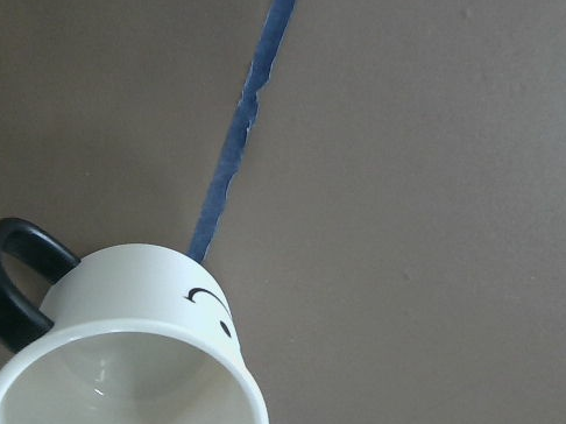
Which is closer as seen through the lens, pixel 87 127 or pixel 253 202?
pixel 87 127

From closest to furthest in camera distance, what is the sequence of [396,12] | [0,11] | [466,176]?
[0,11] → [396,12] → [466,176]

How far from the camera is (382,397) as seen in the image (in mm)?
318

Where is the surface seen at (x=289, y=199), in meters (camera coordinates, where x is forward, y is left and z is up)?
(0.273, -0.003, 0.006)

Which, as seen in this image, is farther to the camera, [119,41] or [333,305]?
[333,305]

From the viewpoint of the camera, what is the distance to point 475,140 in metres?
0.285

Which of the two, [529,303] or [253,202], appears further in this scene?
[529,303]

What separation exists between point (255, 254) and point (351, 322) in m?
0.068

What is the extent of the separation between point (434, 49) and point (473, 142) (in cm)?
5.3

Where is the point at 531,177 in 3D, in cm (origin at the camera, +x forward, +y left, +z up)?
(29.8, -13.3, 1.8)

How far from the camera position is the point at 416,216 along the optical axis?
0.290 meters

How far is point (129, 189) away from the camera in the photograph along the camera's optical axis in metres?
0.253

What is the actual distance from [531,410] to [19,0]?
0.359m

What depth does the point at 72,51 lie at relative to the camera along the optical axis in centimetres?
23.2

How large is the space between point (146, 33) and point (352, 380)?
215 millimetres

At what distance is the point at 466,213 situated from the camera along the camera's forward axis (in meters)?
0.296

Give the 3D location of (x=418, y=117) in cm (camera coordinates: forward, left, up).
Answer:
(27.5, -6.8, 4.7)

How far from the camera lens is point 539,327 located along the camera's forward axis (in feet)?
1.070

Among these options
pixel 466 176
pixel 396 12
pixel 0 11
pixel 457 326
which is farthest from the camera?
pixel 457 326

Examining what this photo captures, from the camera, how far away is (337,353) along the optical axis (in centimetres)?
30.3

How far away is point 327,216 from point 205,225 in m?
0.063

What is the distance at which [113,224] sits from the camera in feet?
0.840

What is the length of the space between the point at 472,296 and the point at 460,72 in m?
0.124
